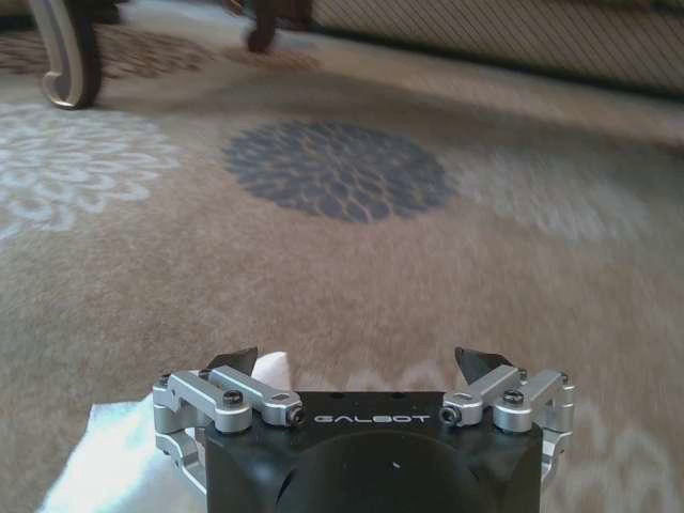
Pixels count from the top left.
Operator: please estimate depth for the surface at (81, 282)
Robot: That's 39.5 cm.
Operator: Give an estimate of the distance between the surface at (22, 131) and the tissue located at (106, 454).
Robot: 63.0 cm or so.
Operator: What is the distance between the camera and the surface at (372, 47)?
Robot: 161.1 cm, roughly.
